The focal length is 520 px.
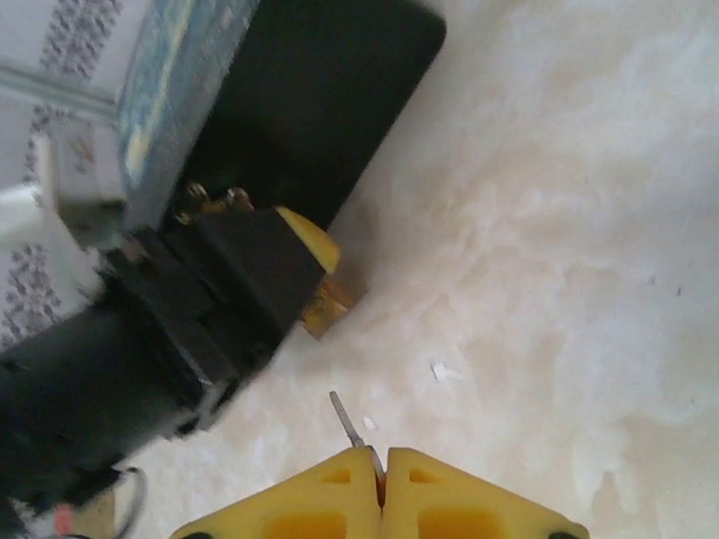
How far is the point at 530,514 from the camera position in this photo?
2.63 inches

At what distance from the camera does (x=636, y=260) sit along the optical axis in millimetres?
153

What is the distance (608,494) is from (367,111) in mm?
186

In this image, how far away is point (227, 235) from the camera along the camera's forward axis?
202 mm

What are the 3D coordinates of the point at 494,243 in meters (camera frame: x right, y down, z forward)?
(0.051, -0.010, 0.197)

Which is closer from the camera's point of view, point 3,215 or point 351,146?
point 3,215

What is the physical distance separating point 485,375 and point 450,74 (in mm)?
131

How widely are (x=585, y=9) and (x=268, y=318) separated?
0.514 feet

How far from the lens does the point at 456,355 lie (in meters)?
0.204

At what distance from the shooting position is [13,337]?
738 mm

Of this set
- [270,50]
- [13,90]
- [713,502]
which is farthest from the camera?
[13,90]

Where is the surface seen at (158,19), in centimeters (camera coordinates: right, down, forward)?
(-11.7, -14.6, 30.8)

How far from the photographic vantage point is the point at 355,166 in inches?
10.45

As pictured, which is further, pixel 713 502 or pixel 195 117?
pixel 195 117

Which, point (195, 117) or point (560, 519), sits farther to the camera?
point (195, 117)

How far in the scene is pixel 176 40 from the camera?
0.268m

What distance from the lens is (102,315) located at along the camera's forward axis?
0.603 ft

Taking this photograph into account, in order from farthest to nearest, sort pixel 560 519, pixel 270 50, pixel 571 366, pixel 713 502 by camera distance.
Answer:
pixel 270 50
pixel 571 366
pixel 713 502
pixel 560 519

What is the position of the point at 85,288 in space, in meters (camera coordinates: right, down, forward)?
(-0.098, 0.007, 0.187)

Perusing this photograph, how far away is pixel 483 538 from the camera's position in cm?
7.1

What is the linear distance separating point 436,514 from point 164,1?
1.045 ft

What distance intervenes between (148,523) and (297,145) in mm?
388

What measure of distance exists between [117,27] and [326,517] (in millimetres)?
819
